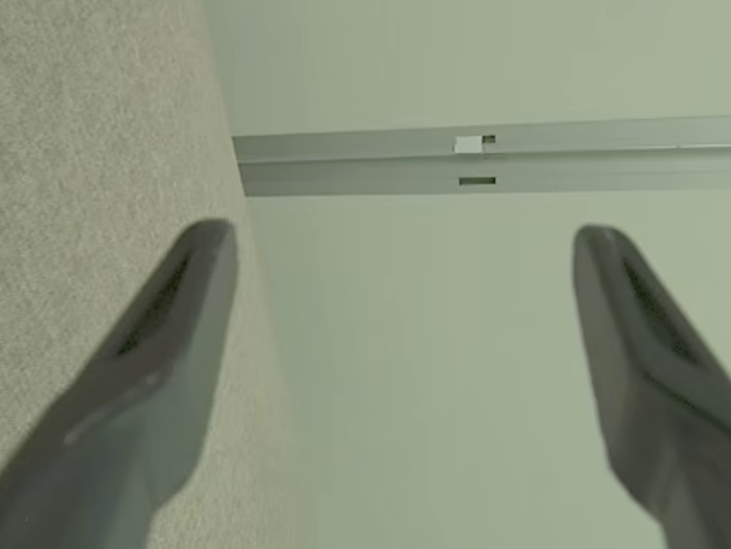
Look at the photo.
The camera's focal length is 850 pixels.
What distance is there between pixel 4,353 and pixel 66,505? (in metres) Reply in plain English. Answer: Measured point to point, pixel 4,353 and pixel 66,505 are 0.170 m apart.
What's the depth to pixel 4,353? (in metres) Reply in plain English. Answer: Pixel 4,353 is at a depth of 0.225 m.
How far back from the lens is pixel 270,477? (in metres) Reply in plain English. Answer: The distance between the lens and pixel 270,477 is 0.503 m.
Is pixel 681,42 more distant from the camera than 0.2 m? True or false? Answer: true
Report the depth value at pixel 66,505. (in metres) Reply in plain English. Answer: The estimated depth of pixel 66,505 from the camera is 0.071 m.
For this image, determine the depth of pixel 726,50. (in metres) Reply in plain English. Answer: The camera is separated from pixel 726,50 by 0.607 m.
how much further back is pixel 208,179 compared to pixel 148,246
(in metres) Reply in plain English. Answer: The front-to-back separation from pixel 148,246 back to pixel 208,179 is 0.073 m.
